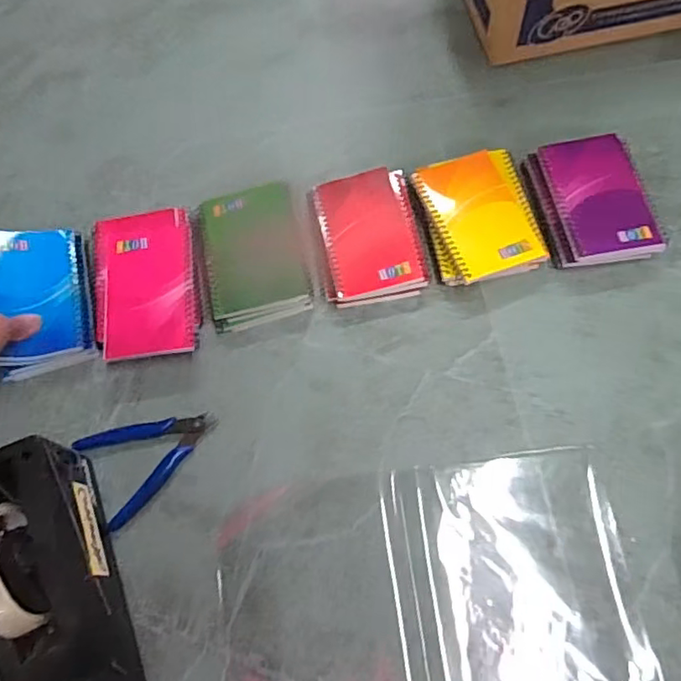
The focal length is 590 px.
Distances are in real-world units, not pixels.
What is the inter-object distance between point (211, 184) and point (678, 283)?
0.47 metres

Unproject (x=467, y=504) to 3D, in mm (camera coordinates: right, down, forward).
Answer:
(106, 137, 493)

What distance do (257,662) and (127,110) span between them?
59.6 centimetres

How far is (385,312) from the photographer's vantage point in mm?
559

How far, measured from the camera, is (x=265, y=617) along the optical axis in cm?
47.3

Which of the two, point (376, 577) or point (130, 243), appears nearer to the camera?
point (376, 577)

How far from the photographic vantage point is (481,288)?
1.844 ft

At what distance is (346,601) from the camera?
1.546ft

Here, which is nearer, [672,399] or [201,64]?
[672,399]

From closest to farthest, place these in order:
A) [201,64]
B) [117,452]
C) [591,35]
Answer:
[117,452] < [591,35] < [201,64]

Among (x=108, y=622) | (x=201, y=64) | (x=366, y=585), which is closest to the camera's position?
(x=108, y=622)

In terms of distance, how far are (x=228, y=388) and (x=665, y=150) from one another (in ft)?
1.69

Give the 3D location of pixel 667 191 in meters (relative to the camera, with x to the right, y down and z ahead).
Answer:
(0.330, -0.151, 0.598)

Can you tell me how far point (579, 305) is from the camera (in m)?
0.55

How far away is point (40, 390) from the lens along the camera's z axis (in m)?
0.56

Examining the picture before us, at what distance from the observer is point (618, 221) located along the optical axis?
0.55 metres

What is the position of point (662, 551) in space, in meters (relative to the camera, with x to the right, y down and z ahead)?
(0.256, 0.168, 0.470)

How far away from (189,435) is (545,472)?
1.013 ft

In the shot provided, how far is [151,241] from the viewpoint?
572 millimetres

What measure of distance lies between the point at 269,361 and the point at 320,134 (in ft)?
0.87

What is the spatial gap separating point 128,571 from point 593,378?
1.410 feet

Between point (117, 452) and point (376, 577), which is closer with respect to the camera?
point (376, 577)

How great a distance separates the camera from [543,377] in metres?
0.53
